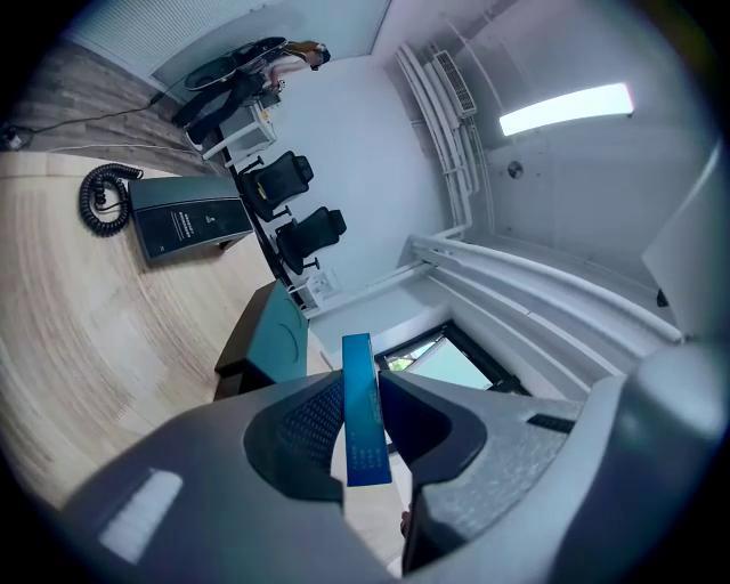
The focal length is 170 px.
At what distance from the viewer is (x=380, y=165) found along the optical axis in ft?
6.75

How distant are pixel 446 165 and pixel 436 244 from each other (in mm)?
1182

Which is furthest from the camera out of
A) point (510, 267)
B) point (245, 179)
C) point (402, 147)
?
point (402, 147)

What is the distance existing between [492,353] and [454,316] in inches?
22.23

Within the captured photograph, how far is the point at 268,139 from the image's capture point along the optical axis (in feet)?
5.24

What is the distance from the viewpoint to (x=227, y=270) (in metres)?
0.31

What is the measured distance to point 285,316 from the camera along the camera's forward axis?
0.35 m

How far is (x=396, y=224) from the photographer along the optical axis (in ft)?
7.95

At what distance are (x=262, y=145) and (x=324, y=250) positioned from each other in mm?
1641

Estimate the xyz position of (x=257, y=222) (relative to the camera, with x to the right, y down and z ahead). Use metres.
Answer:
(-1.380, -0.854, 1.943)

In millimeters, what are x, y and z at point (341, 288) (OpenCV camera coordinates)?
(-334, -12, 2564)

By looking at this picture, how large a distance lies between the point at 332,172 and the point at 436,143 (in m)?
1.47

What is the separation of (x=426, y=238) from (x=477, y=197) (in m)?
1.14

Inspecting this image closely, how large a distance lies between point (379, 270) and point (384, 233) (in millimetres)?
580

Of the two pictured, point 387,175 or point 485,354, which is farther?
point 387,175

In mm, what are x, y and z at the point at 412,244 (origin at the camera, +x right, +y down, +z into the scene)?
(762, -695, 2600)

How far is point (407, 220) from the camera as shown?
8.004ft

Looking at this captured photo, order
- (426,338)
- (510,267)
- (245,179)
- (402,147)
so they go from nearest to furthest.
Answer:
1. (510,267)
2. (245,179)
3. (426,338)
4. (402,147)

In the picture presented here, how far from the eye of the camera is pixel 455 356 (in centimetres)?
161.3

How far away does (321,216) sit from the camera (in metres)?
2.03

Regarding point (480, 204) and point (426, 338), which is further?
point (480, 204)

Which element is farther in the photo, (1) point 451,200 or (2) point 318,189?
(1) point 451,200

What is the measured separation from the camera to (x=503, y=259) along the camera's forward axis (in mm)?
1040
